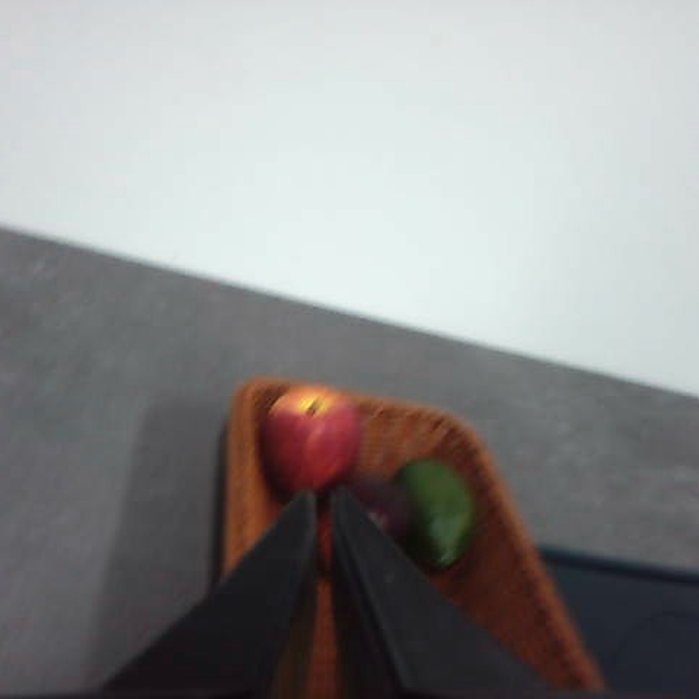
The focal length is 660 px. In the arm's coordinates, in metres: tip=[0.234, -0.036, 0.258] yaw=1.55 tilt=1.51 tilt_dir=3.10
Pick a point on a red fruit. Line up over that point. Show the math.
Red fruit: at (310, 436)
Spot straight below the gripper: below the picture
Error right in the picture ≈ 0.032 m
Error up in the picture ≈ 0.268 m
Picture right, in the arm's axes = (cos(yaw), sin(yaw)) = (cos(1.55), sin(1.55)) = (0.021, 1.000)
Picture up, in the arm's axes = (-sin(yaw), cos(yaw)) = (-1.000, 0.021)
Move = error right × picture right + error up × picture up = 0.032 × (0.021, 1.000) + 0.268 × (-1.000, 0.021) = (-0.267, 0.038) m
Target = tip + move = (0.234, -0.036) + (-0.267, 0.038) = (-0.033, 0.002) m
Distance to move = √((-0.267)² + 0.038²) = 0.270 m
Lined up to begin with (within 0.02 m)? 0.270 ≥ 0.02, so no
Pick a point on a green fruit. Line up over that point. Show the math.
Green fruit: at (439, 514)
Spot straight below the gripper: below the picture
Error right in the picture ≈ 0.123 m
Error up in the picture ≈ 0.243 m
Picture right, in the arm's axes = (cos(yaw), sin(yaw)) = (cos(1.55), sin(1.55)) = (0.021, 1.000)
Picture up, in the arm's axes = (-sin(yaw), cos(yaw)) = (-1.000, 0.021)
Move = error right × picture right + error up × picture up = 0.123 × (0.021, 1.000) + 0.243 × (-1.000, 0.021) = (-0.240, 0.128) m
Target = tip + move = (0.234, -0.036) + (-0.240, 0.128) = (-0.006, 0.092) m
Distance to move = √((-0.240)² + 0.128²) = 0.272 m
Lined up to begin with (within 0.02 m)? 0.272 ≥ 0.02, so no
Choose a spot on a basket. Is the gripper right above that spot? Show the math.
Basket: at (488, 581)
Spot straight below the gripper: below the picture
Error right in the picture ≈ 0.161 m
Error up in the picture ≈ 0.220 m
Picture right, in the arm's axes = (cos(yaw), sin(yaw)) = (cos(1.55), sin(1.55)) = (0.021, 1.000)
Picture up, in the arm's axes = (-sin(yaw), cos(yaw)) = (-1.000, 0.021)
Move = error right × picture right + error up × picture up = 0.161 × (0.021, 1.000) + 0.220 × (-1.000, 0.021) = (-0.217, 0.166) m
Target = tip + move = (0.234, -0.036) + (-0.217, 0.166) = (0.017, 0.130) m
Distance to move = √((-0.217)² + 0.166²) = 0.273 m
Lined up (within 0.02 m)? 0.273 ≥ 0.02, so no
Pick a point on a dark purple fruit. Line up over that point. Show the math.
Dark purple fruit: at (386, 507)
Spot straight below the gripper: below the picture
Error right in the picture ≈ 0.083 m
Error up in the picture ≈ 0.225 m
Picture right, in the arm's axes = (cos(yaw), sin(yaw)) = (cos(1.55), sin(1.55)) = (0.021, 1.000)
Picture up, in the arm's axes = (-sin(yaw), cos(yaw)) = (-1.000, 0.021)
Move = error right × picture right + error up × picture up = 0.083 × (0.021, 1.000) + 0.225 × (-1.000, 0.021) = (-0.223, 0.088) m
Target = tip + move = (0.234, -0.036) + (-0.223, 0.088) = (0.011, 0.052) m
Distance to move = √((-0.223)² + 0.088²) = 0.240 m
Lined up to begin with (within 0.02 m)? 0.240 ≥ 0.02, so no
